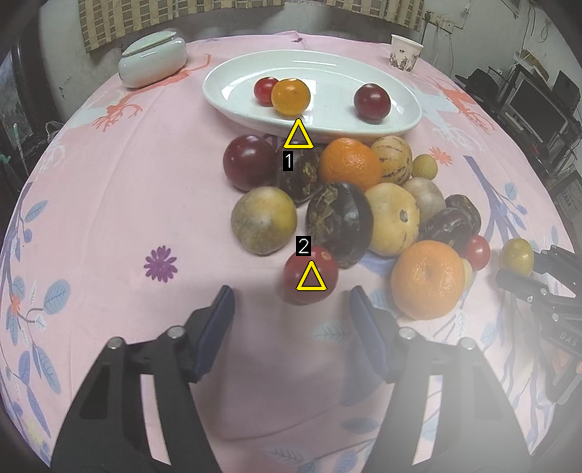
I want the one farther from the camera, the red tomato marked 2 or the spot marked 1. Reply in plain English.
That would be the spot marked 1.

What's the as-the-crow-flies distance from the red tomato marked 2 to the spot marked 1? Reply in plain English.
About 0.110 m, straight-line.

